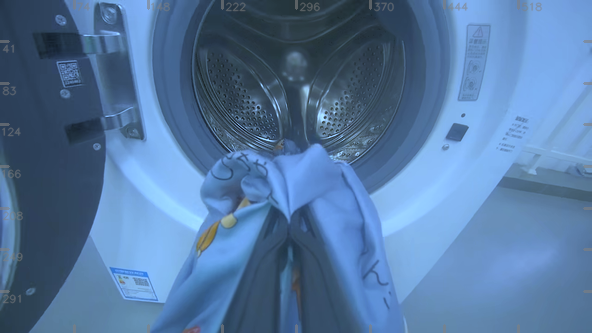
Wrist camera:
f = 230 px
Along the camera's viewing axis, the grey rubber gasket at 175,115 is 0.250 meters out.
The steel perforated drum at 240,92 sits 0.487 meters from the camera.
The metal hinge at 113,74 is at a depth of 0.210 meters.
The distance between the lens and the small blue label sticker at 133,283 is 0.387 meters.
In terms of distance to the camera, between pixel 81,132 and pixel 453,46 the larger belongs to pixel 453,46.
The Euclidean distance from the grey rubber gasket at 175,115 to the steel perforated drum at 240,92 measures 0.257 meters.
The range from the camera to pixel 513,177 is 1.078 meters.
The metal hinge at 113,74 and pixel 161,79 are 0.042 meters apart.
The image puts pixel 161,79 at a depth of 0.230 meters.
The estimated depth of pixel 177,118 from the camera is 0.251 meters.
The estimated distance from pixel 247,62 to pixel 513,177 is 1.365 meters.
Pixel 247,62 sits 0.464 meters from the camera.
